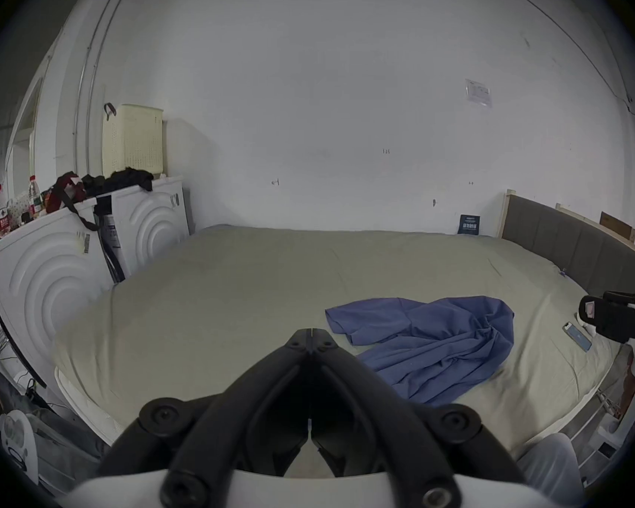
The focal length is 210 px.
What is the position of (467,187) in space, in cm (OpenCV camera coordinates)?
(97.0, -41.3, 109.1)

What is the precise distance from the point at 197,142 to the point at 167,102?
45.0cm

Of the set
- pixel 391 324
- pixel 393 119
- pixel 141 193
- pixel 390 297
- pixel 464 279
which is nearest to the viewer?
pixel 391 324

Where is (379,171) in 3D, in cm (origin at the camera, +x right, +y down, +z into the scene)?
(35.3, -46.5, 110.8)

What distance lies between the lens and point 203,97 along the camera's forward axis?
960mm

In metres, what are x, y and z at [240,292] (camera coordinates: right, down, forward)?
(-0.227, 0.116, 0.594)

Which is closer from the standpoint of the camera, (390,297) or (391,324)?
(391,324)

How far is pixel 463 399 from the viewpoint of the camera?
0.897 feet

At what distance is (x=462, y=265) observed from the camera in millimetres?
752

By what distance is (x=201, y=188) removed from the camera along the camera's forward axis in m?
1.208

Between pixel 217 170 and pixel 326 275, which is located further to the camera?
pixel 217 170

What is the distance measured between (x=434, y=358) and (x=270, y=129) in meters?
1.258

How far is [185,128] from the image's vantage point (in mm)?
1043

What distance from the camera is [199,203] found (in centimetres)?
124.9

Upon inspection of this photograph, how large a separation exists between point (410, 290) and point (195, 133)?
1.459 m

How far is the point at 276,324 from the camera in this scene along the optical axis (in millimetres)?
484

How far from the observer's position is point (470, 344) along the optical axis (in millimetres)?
359

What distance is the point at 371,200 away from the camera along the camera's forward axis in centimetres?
117.6

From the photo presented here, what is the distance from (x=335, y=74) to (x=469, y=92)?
2.843 ft

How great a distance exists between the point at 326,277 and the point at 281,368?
0.615 m

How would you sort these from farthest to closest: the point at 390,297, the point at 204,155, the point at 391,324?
the point at 204,155 > the point at 390,297 > the point at 391,324

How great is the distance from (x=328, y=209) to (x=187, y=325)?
967 millimetres

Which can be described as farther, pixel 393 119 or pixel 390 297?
pixel 393 119
